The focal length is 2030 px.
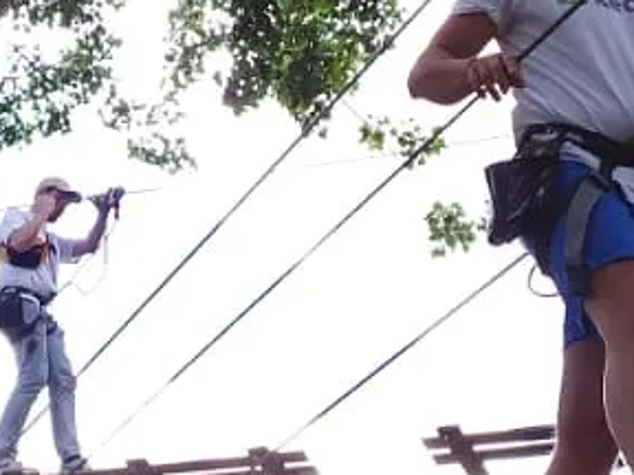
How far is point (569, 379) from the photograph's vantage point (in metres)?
3.54

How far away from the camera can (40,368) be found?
7.70 metres

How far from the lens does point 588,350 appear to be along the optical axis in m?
3.51

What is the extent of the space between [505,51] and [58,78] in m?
10.2

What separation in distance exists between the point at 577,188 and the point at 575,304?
0.21 meters

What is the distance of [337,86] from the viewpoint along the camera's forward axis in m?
11.7

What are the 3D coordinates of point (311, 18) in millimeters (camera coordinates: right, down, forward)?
(-33, -1273, 11822)

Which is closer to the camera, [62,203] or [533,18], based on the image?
[533,18]

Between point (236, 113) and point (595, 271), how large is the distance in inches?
342

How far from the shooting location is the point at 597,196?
3.44 metres

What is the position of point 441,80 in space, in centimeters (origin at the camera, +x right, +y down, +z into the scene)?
(21, -27, 353)

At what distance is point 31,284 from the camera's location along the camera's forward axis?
25.7ft

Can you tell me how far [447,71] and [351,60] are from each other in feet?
27.1

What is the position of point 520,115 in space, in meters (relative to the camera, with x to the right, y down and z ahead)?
(0.36, -0.22, 3.65)

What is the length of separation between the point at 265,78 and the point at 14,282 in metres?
4.37

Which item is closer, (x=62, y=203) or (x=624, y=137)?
(x=624, y=137)

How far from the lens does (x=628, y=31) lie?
12.2ft

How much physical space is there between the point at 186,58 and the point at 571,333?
947cm

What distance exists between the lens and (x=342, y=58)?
38.5 feet

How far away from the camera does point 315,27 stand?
464 inches
